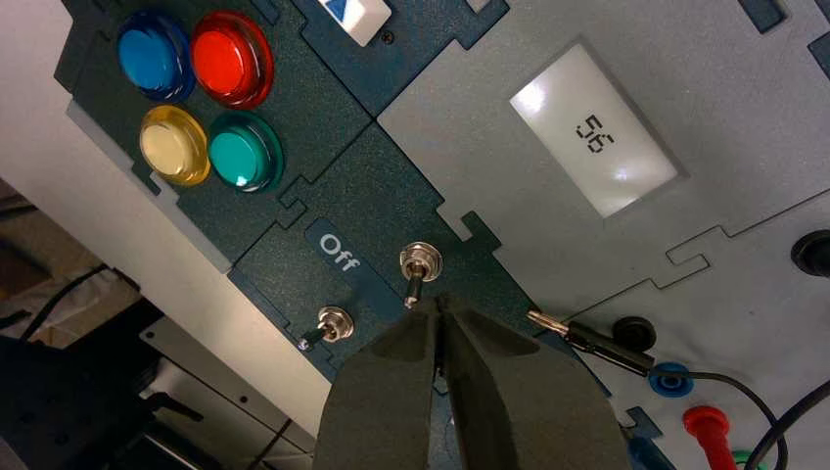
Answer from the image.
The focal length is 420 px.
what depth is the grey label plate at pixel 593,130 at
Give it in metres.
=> Around 0.133 metres.
